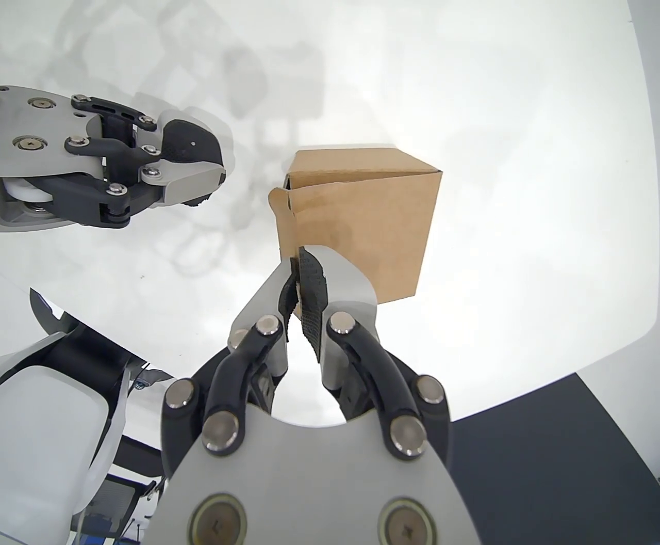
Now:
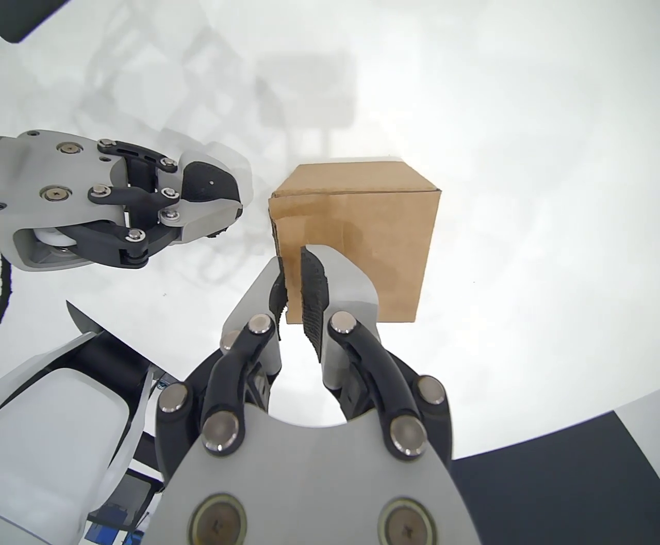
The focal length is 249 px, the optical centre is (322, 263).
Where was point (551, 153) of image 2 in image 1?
[525, 119]
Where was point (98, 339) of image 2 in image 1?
[69, 338]
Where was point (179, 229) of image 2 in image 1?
[161, 188]
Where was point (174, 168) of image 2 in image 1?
[153, 126]
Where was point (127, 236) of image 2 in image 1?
[107, 189]
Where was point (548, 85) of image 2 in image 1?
[521, 52]
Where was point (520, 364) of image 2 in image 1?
[499, 330]
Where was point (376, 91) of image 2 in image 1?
[359, 54]
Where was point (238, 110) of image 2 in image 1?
[218, 72]
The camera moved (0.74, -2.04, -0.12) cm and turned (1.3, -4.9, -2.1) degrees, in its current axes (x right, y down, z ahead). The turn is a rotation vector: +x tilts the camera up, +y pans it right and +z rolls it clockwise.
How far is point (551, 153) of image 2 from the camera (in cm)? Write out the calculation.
In image 1: (525, 119)
Lens distortion: too large to triangulate
Depth ≈ 16.6 cm
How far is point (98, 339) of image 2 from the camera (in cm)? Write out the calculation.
In image 1: (69, 338)
Lens distortion: too large to triangulate
Depth ≈ 63.1 cm
